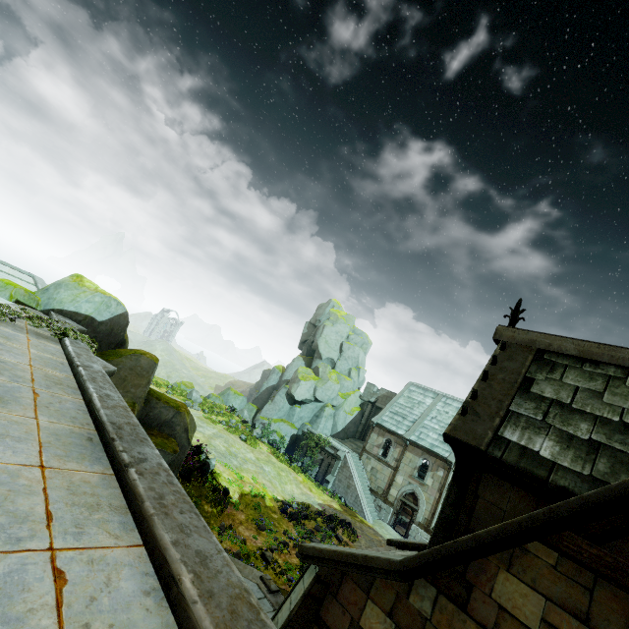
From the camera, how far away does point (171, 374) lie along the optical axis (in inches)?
2618

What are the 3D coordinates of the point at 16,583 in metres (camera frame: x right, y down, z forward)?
(-2.07, 1.86, 2.18)

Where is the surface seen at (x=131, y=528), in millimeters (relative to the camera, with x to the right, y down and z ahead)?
(-1887, 2201, 3238)

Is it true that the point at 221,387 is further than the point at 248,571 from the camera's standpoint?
Yes

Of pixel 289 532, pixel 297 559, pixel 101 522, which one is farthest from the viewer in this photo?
pixel 289 532

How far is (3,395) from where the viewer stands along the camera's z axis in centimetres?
461

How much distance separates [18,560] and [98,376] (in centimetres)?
522

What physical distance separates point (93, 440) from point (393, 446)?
30.4 m

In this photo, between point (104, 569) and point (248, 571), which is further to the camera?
point (248, 571)

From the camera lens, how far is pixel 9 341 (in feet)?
23.2

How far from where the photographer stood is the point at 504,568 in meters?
4.68

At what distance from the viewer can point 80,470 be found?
3.77 meters

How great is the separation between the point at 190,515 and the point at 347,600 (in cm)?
416

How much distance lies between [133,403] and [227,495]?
26.9ft

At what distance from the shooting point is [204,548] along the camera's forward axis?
122 inches

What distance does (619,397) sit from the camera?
590 cm

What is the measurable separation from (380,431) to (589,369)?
2787 cm

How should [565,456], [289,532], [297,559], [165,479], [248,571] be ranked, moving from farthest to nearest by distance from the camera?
1. [289,532]
2. [297,559]
3. [248,571]
4. [565,456]
5. [165,479]

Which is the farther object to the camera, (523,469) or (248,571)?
(248,571)

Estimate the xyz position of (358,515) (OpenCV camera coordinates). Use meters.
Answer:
(3.75, 17.24, 26.98)

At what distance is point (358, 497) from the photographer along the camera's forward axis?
2794 cm

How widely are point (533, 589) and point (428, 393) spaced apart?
1266 inches

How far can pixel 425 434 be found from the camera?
30094 mm
